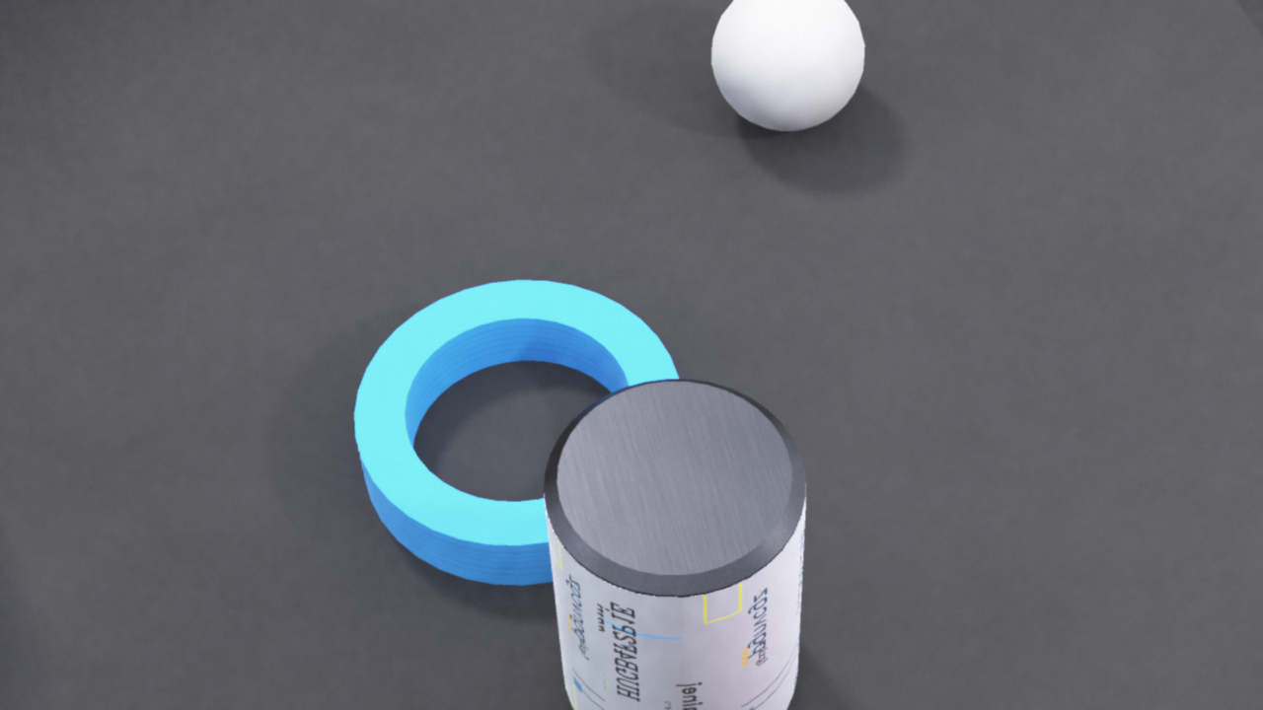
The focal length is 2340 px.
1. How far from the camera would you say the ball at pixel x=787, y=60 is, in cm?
84.1 cm.
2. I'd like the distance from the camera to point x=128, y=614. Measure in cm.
76.3 cm.
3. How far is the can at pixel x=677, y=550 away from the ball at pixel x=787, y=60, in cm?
25.9 cm.
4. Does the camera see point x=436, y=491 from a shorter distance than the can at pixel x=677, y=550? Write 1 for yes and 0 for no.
0
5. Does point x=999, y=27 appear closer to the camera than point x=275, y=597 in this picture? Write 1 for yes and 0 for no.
0
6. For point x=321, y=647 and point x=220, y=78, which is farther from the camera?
Point x=220, y=78.
